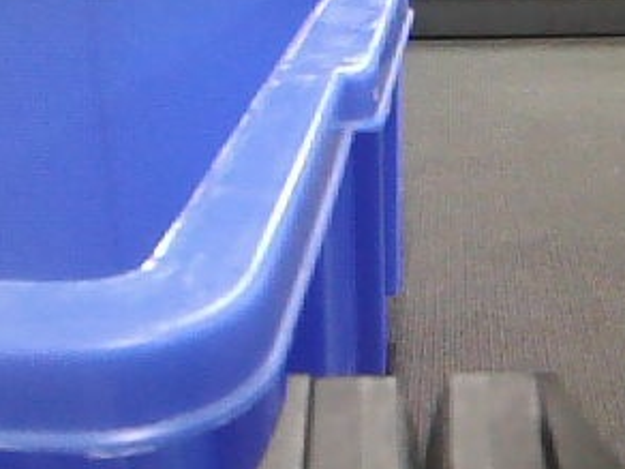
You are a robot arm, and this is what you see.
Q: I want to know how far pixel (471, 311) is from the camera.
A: It's 487 millimeters away.
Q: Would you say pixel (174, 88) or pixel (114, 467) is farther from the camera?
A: I think pixel (174, 88).
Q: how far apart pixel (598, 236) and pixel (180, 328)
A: Just about 459 millimeters.
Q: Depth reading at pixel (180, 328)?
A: Close to 126 millimeters.
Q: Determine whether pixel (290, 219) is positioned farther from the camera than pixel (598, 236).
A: No
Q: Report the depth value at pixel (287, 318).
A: It's roughly 147 millimeters from the lens.
